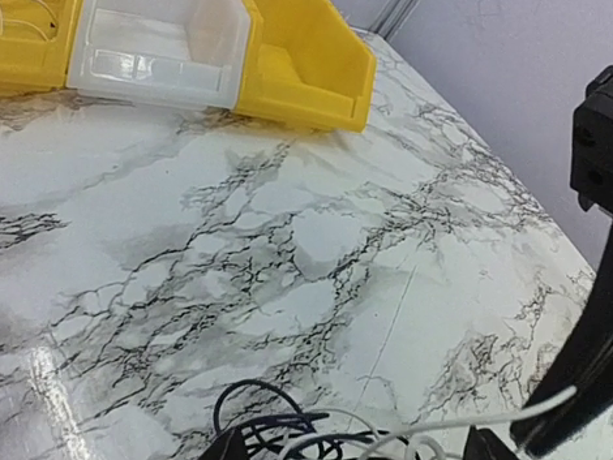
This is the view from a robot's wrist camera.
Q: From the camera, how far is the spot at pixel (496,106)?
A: 61.9 centimetres
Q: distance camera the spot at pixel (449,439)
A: 23.2 centimetres
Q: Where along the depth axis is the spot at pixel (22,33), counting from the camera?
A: 28.5 centimetres
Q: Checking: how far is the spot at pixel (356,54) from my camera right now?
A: 36.7 centimetres
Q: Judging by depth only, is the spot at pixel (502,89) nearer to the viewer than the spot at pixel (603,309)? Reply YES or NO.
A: NO
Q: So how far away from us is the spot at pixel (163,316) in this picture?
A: 20.9 centimetres
